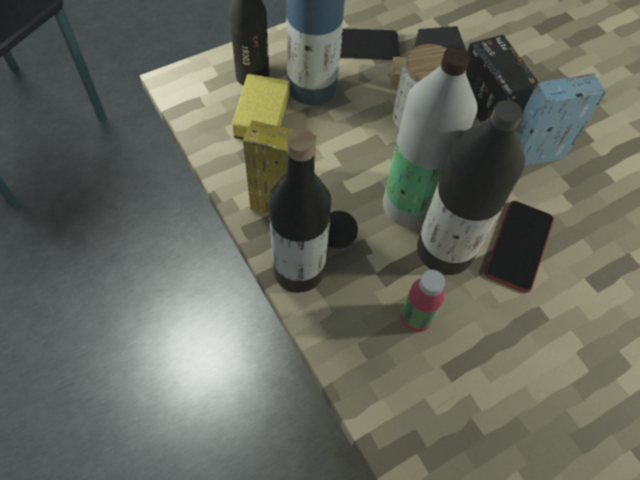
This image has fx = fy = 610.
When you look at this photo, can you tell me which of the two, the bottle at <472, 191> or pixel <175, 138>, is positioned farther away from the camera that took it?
pixel <175, 138>
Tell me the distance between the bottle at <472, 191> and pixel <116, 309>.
~118.6 centimetres
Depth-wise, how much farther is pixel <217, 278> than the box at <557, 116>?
~77.9 centimetres
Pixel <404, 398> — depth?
~81.3 centimetres
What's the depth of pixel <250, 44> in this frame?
~98.6 centimetres
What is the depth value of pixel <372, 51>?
~111.7 centimetres
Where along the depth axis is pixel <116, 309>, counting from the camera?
~163.0 centimetres
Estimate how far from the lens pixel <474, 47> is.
~100.3 centimetres
